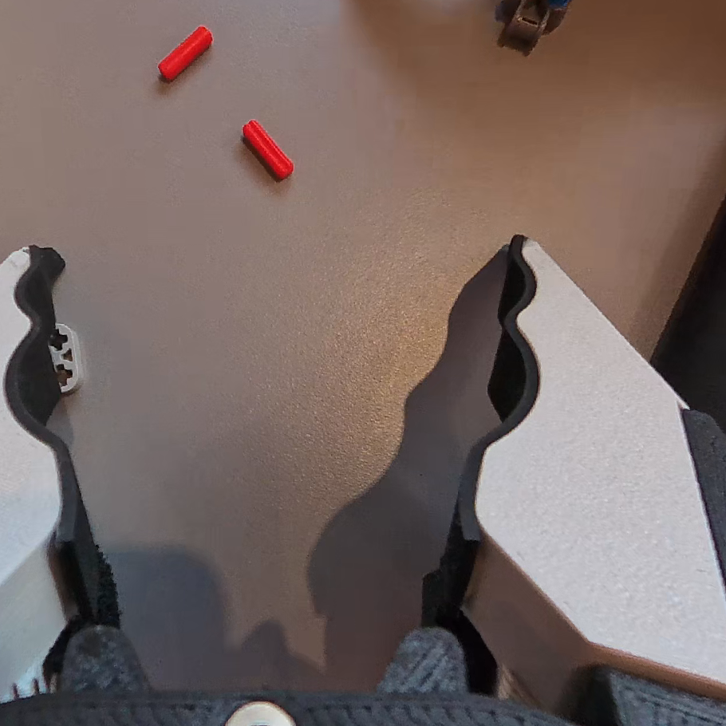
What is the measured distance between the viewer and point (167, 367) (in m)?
0.140

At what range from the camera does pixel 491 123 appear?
15.8 centimetres

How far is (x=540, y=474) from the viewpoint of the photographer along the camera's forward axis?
0.272 ft

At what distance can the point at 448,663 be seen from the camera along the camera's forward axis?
6.3cm

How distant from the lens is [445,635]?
0.065m

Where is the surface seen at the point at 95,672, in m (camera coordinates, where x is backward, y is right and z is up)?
(-0.058, -0.025, -0.028)

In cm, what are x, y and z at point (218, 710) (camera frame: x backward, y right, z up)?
(-5.5, -1.3, -2.8)

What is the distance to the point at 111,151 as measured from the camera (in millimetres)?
145

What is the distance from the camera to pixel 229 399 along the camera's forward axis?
14.1 cm

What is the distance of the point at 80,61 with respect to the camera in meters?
0.148

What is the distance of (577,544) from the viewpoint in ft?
0.248
